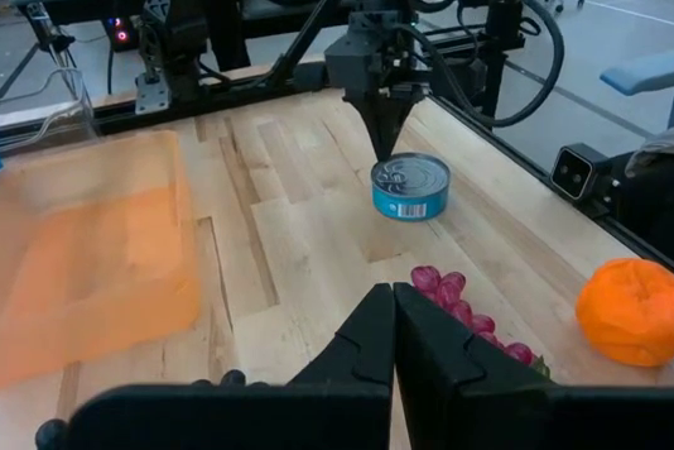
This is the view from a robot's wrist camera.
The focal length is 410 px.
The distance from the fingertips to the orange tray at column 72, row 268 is 42.1 cm.
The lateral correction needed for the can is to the right.
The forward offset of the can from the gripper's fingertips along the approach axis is 33.3 cm.
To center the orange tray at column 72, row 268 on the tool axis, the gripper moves 29.7 cm left and 12.4 cm down.
